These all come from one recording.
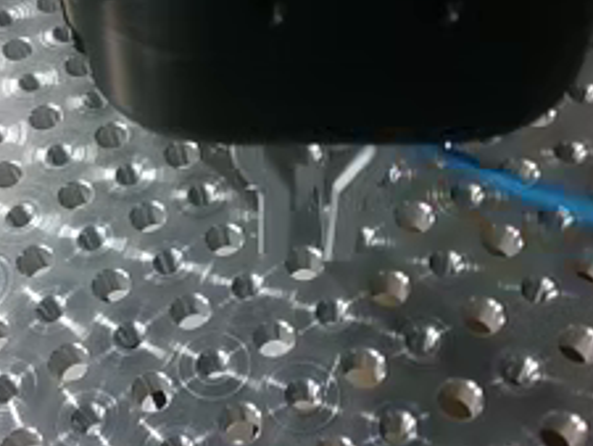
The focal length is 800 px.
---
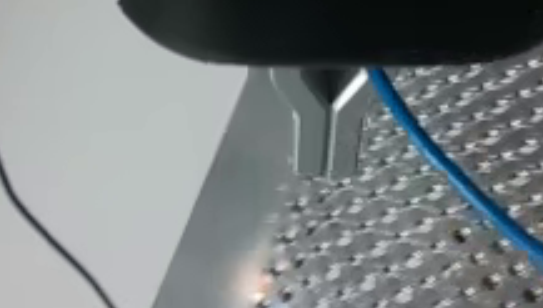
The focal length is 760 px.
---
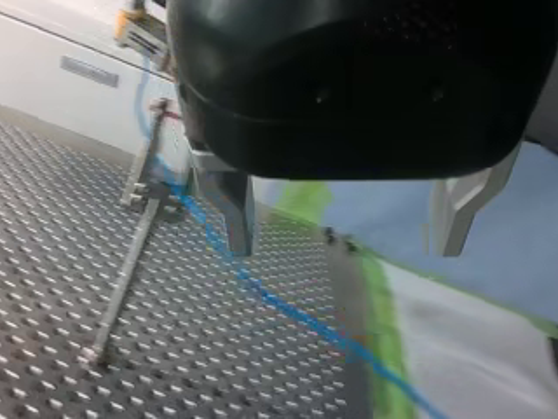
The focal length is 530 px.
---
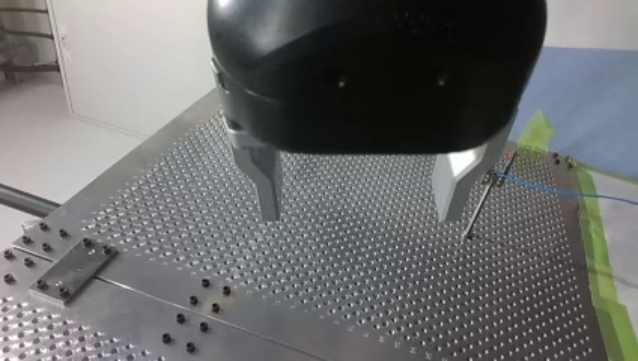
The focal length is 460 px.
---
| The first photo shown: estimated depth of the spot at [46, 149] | 8.0 inches |
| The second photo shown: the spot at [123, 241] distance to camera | 46.2 inches |
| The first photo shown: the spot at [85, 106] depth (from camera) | 8.3 inches |
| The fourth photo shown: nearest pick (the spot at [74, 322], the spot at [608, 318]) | the spot at [74, 322] |
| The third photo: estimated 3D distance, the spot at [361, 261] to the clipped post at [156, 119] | 17.3 inches |
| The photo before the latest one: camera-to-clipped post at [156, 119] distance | 11.1 inches |
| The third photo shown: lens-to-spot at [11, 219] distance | 17.5 inches |
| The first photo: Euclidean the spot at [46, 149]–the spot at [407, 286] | 3.9 inches |
